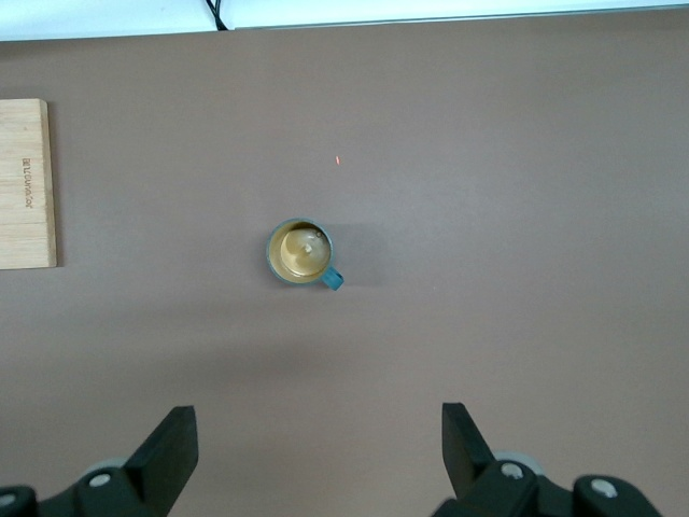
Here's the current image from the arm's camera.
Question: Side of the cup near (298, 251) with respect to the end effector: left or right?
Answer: left

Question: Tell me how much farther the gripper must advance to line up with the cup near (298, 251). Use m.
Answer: 0.444 metres

